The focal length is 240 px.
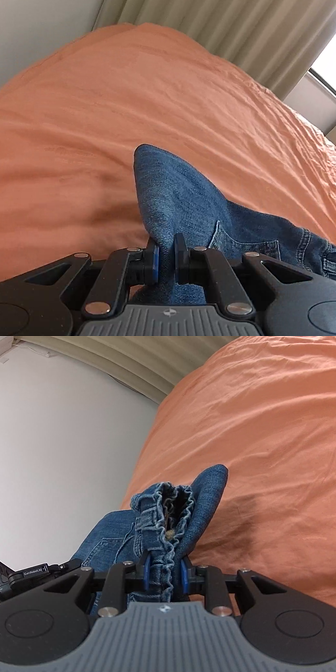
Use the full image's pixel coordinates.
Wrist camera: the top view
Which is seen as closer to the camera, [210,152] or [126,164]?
[126,164]

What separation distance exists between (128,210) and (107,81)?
0.280 m

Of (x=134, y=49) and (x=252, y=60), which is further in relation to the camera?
(x=252, y=60)

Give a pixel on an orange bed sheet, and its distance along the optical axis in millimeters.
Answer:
(71, 133), 318 millimeters

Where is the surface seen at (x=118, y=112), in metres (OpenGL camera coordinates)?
(-0.083, 0.095, -0.395)

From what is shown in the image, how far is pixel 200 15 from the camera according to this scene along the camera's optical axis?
1.238 metres

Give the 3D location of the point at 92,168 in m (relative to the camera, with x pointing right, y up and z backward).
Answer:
(-0.098, 0.000, -0.303)

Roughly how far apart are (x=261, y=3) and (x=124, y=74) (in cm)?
118.0

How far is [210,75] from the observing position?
721 millimetres

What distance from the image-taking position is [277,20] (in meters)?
1.153

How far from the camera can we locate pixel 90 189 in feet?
0.928

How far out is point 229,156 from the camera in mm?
467

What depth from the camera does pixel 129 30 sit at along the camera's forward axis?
69.4cm

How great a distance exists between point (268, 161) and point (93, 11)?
55.80 inches

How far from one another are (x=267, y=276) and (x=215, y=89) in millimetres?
656

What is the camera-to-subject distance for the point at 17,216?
21.5 cm

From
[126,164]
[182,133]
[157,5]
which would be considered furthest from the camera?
[157,5]

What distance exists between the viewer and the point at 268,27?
1196mm
